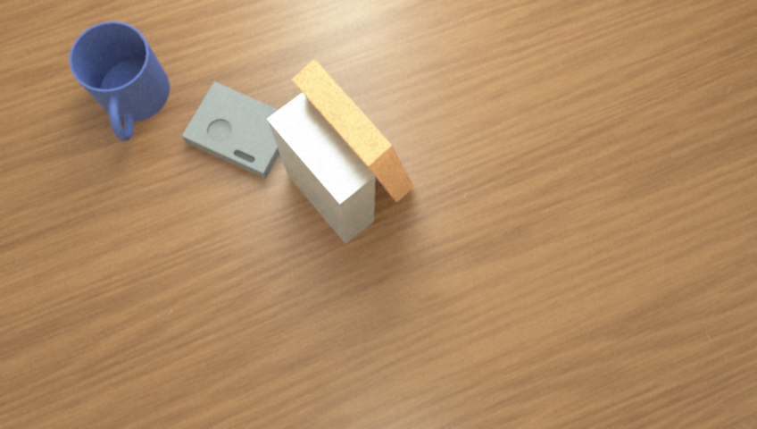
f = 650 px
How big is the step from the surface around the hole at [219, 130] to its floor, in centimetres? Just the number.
0.4

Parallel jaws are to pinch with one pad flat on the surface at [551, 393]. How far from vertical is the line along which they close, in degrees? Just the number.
0

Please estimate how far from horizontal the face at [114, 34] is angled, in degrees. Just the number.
90

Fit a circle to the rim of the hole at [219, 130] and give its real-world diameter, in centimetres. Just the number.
2.8

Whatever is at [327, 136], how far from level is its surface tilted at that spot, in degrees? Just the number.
0

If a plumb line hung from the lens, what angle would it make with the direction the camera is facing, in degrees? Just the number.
16

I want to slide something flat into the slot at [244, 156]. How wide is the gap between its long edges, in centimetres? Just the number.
0.8

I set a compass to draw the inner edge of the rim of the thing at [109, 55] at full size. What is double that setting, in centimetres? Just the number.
7.7

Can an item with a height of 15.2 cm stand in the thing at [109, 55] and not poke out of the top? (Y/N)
N

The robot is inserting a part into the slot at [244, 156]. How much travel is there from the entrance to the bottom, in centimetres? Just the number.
0.9

